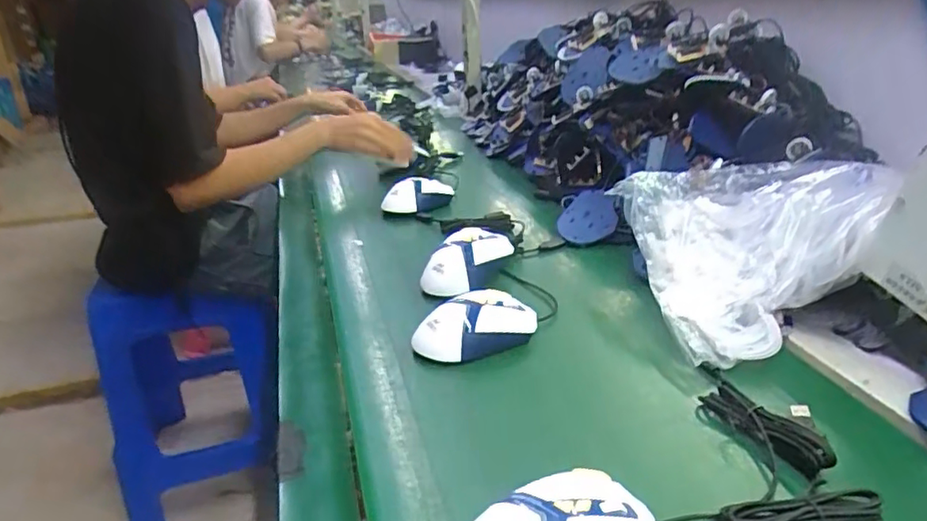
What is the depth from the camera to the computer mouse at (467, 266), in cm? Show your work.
Edges: (491, 231), (434, 296)
Actual span across the line of sight: about 9.9 cm
Span in the image = sqrt((491 - 434)^2 + (296 - 231)^2) = 86 px
Focal length: about 580 px
Distance = focal length * actual span / span in the image = 580 * 9.9 / 86 = 66.8 cm
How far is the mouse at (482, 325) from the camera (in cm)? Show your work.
Edges: (412, 349), (534, 310)
Actual span across the line of sight: about 12.3 cm
Span in the image = sqrt((534 - 412)^2 + (349 - 310)^2) = 128 px
Distance = focal length * actual span / span in the image = 580 * 12.3 / 128 = 55.7 cm
